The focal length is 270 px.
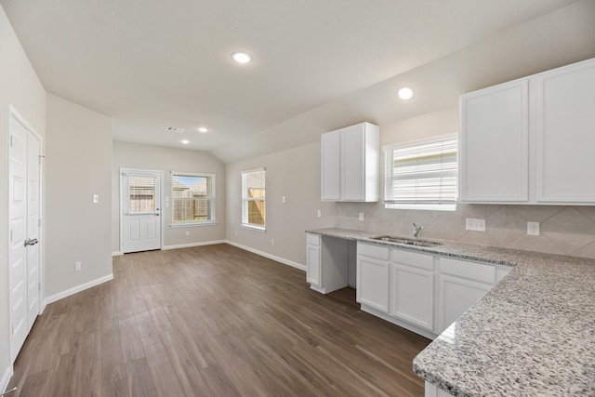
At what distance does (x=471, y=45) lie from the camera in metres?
2.20

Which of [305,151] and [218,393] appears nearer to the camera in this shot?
[218,393]

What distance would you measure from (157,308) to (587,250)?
431cm

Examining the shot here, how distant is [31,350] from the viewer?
238 cm

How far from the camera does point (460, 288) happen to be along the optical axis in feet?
7.60

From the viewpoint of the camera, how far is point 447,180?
3.02 m

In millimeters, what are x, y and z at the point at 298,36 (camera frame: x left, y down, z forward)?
(-11, -1315, 2158)

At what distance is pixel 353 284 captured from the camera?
3996 millimetres

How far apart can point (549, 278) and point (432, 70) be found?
6.47 feet

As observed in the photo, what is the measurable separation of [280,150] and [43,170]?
358 cm

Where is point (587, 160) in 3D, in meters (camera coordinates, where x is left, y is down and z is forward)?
(-2.08, -0.27, 1.90)

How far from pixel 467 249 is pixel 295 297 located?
2140mm

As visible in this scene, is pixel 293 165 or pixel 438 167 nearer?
pixel 438 167

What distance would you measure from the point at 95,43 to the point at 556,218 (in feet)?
13.8

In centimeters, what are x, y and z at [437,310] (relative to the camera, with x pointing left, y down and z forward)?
(-131, 105, 248)

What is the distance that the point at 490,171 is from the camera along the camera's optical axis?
2.37 metres

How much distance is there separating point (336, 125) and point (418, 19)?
81.1 inches

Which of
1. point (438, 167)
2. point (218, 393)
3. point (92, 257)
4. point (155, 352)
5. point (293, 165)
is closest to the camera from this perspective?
point (218, 393)

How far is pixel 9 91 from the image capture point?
2.10m

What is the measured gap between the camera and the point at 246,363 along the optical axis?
2.21 metres

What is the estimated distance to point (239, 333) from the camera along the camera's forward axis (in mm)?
2676

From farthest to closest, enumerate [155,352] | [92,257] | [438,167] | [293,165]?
1. [293,165]
2. [92,257]
3. [438,167]
4. [155,352]

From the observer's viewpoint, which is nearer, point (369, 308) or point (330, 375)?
point (330, 375)
